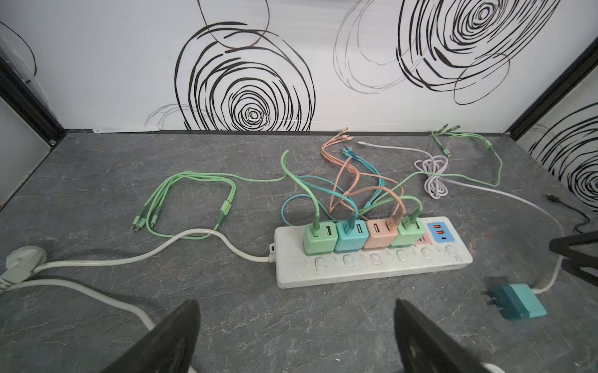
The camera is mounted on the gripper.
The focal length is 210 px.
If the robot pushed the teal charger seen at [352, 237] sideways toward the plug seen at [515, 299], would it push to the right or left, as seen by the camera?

right

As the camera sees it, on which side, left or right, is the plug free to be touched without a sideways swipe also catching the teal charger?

right

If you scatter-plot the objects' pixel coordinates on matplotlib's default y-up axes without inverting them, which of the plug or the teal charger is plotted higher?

the plug

